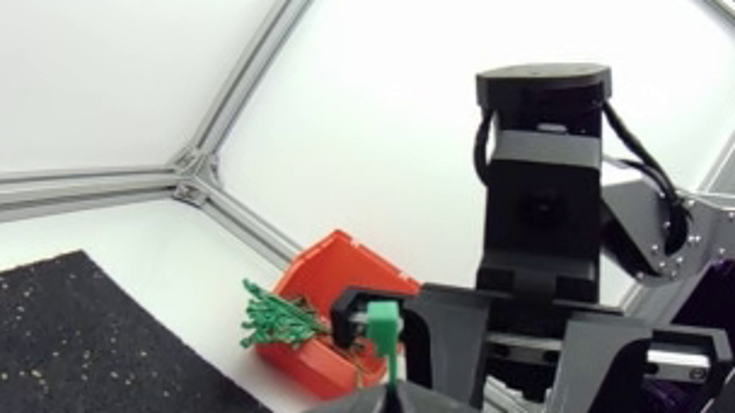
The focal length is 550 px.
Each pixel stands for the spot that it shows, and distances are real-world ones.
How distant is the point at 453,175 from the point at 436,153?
0.137 ft

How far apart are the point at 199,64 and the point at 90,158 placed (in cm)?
21.3

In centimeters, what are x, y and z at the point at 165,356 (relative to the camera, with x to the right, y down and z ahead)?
(-18.5, 13.4, 46.3)

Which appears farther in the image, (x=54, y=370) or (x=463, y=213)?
(x=463, y=213)

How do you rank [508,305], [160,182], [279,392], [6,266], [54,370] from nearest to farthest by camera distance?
[508,305] → [54,370] → [6,266] → [279,392] → [160,182]

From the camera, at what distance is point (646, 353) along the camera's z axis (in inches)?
6.70

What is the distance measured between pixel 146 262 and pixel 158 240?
75 mm

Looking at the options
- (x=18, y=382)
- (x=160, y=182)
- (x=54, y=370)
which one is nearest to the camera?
(x=18, y=382)

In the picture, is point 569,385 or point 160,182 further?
point 160,182

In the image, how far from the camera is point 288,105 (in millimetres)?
866

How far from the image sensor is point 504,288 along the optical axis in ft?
0.677

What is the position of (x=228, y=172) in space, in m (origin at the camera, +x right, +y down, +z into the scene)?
(-0.232, -0.058, 0.896)

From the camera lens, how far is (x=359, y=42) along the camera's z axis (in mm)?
835

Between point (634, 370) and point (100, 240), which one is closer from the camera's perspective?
point (634, 370)

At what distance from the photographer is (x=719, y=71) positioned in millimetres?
722

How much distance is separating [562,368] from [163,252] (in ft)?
1.947

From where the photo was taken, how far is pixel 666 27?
28.97 inches

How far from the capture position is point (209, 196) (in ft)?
2.853

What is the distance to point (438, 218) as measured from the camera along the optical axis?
0.832 m

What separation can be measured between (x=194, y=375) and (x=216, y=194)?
17.63 inches

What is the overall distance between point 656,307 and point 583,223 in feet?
2.182

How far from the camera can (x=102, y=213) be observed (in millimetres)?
649

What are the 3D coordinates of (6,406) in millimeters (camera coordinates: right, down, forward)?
(-247, 130, 295)
